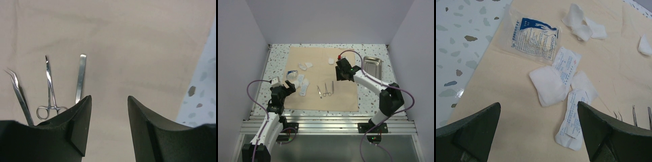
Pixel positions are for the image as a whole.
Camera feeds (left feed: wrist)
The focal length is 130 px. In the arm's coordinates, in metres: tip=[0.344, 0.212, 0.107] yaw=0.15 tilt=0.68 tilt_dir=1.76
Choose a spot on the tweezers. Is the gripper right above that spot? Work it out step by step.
Tweezers: at (80, 78)
Going straight down, the gripper lands at: (111, 83)
Gap right in the picture ≈ -0.056 m
Gap up in the picture ≈ 0.009 m
Picture right, in the arm's axes = (cos(yaw), sin(yaw)) = (cos(0.15), sin(0.15)) = (0.989, 0.149)
Picture up, in the arm's axes = (-sin(yaw), cos(yaw)) = (-0.149, 0.989)
Move = gap right × picture right + gap up × picture up = -0.056 × (0.989, 0.149) + 0.009 × (-0.149, 0.989) = (-0.057, 0.001) m
New position = tip + move = (0.344, 0.212) + (-0.057, 0.001) = (0.287, 0.213) m
Distance to move = √((-0.057)² + 0.001²) = 0.057 m
Lined up (within 0.02 m)? 0.057 ≥ 0.02, so no
